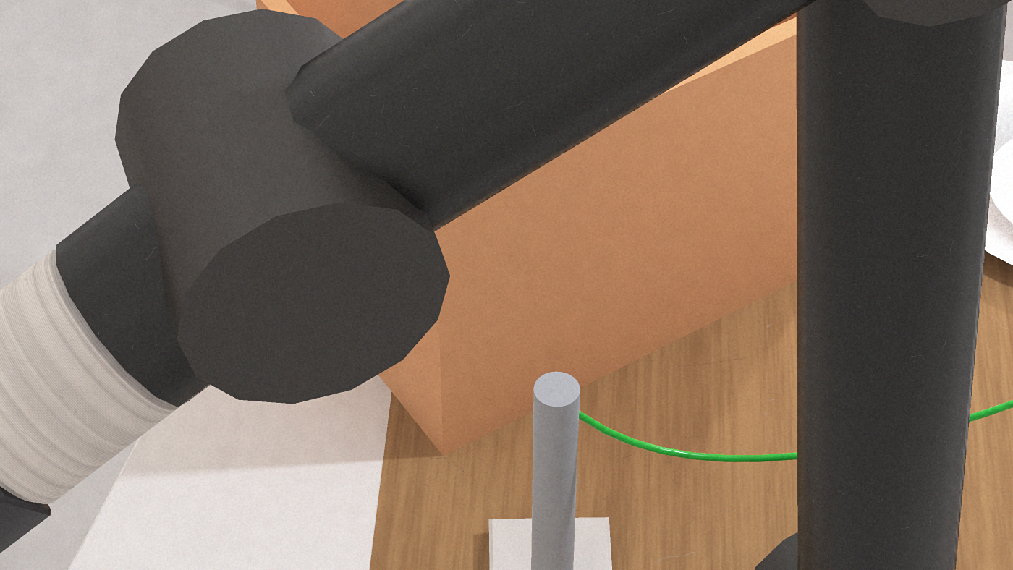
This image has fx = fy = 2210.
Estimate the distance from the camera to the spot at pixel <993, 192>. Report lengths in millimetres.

approximately 1485 mm

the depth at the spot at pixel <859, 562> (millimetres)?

approximately 971 mm

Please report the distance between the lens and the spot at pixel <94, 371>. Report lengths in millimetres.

approximately 751 mm

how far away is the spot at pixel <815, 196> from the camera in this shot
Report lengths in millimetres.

approximately 820 mm

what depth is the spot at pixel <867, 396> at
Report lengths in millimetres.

approximately 882 mm

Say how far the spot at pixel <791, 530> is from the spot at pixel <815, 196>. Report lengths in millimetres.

approximately 510 mm

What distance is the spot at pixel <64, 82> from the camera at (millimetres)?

approximately 2558 mm

